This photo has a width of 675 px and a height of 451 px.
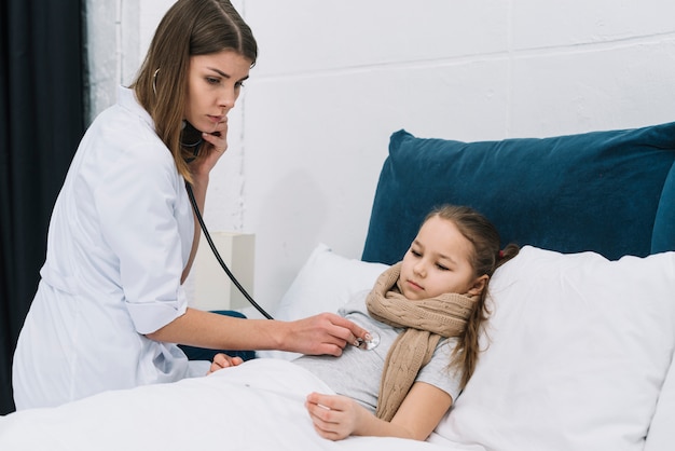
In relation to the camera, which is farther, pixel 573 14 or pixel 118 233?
pixel 573 14

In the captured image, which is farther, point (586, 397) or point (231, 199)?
point (231, 199)

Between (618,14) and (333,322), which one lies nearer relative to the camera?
(333,322)

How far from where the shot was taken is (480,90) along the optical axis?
1996 millimetres

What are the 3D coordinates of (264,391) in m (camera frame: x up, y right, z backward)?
(-0.27, -0.12, -1.20)

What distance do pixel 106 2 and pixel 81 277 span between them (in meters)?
1.70

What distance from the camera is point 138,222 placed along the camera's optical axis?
4.49 ft

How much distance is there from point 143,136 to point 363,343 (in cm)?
60

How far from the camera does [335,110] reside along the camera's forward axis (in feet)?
7.77

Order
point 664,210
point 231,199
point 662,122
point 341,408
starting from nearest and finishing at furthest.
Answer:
point 341,408 → point 664,210 → point 662,122 → point 231,199

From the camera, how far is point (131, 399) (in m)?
1.09

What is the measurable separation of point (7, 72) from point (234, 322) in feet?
5.94

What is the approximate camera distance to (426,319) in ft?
4.60

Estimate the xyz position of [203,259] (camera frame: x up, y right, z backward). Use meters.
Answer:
(-0.12, -0.46, -2.47)

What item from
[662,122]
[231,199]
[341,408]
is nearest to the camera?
[341,408]

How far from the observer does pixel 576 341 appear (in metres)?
1.21

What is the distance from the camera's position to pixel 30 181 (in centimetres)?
279

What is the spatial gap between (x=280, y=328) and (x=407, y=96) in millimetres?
966

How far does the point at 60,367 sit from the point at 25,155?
1.54m

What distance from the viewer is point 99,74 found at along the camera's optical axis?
2.90 m

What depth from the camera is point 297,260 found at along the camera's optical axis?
255cm

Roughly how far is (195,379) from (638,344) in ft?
2.42

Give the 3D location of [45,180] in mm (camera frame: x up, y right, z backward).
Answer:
(173, -1128, -2812)
